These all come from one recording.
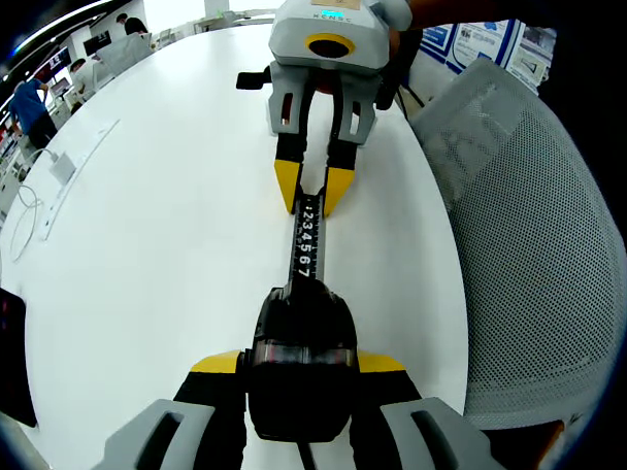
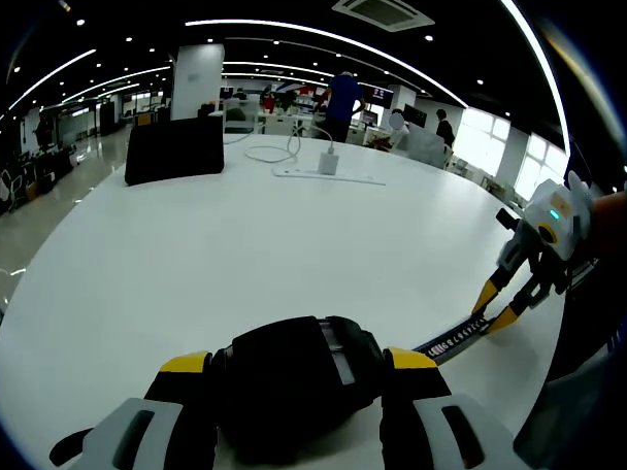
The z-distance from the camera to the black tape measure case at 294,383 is 5.8 cm.
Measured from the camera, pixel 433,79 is 380.0 cm away.
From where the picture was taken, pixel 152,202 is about 29.0 cm away.
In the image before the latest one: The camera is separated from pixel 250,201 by 20.0 cm.
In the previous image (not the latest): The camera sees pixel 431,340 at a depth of 15.4 cm.
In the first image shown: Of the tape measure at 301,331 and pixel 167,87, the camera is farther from pixel 167,87.
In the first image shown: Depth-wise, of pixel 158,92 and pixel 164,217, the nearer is pixel 164,217.
